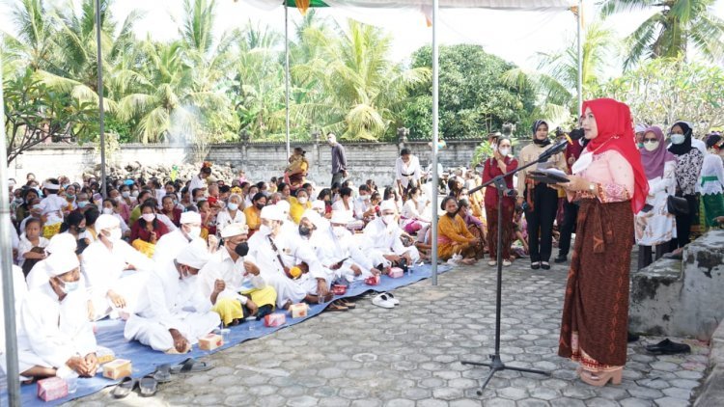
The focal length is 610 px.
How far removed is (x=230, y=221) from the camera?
8.73 meters

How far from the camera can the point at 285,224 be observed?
6.82m

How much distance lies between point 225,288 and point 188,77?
21016 millimetres

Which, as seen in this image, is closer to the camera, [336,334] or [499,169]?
[336,334]

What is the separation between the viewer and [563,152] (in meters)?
7.23

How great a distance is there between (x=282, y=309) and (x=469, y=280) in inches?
94.0

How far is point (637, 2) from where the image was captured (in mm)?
20000

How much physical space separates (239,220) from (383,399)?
17.7 ft

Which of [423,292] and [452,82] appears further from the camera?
[452,82]

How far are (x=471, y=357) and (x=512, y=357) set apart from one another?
29 cm

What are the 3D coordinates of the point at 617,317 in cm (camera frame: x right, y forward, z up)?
(161, 380, -72)

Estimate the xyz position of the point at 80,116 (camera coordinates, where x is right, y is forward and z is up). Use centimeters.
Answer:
(-448, 962, 139)

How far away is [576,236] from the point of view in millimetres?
4035

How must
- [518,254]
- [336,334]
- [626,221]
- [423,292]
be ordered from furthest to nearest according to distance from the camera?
1. [518,254]
2. [423,292]
3. [336,334]
4. [626,221]

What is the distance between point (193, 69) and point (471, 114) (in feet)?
37.9

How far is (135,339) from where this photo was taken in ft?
16.2

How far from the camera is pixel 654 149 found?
244 inches

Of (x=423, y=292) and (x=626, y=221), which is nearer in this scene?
(x=626, y=221)

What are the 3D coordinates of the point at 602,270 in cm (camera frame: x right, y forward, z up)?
(152, 383, -42)

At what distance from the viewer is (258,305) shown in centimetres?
557

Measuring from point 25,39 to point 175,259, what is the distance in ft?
73.0

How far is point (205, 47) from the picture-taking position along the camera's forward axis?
26.1 m

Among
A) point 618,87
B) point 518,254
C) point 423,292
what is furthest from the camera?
point 618,87
